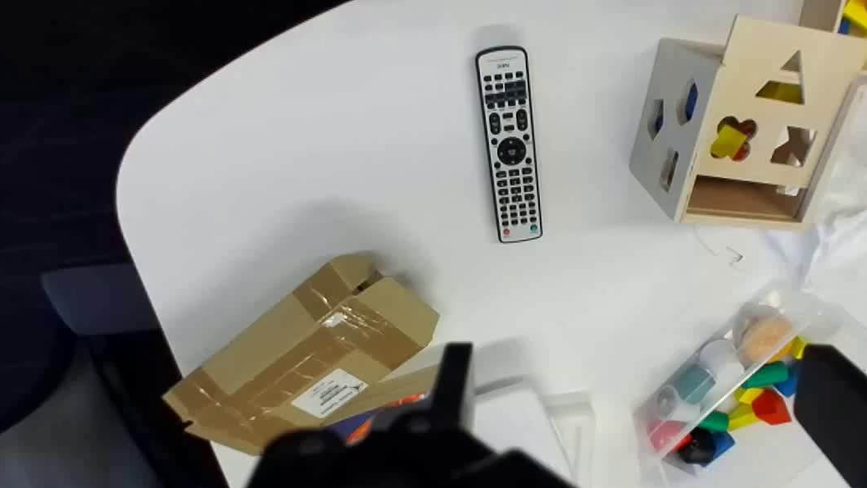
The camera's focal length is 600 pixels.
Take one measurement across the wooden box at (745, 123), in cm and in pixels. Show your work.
Physical size ≈ 18.4 cm
Edges: (646, 99), (834, 146)
Size in pixels = √((834 - 646)² + (146 - 99)²) = 194 px
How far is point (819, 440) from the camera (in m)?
0.148
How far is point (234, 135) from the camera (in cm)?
60.0
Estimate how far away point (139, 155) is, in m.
0.599
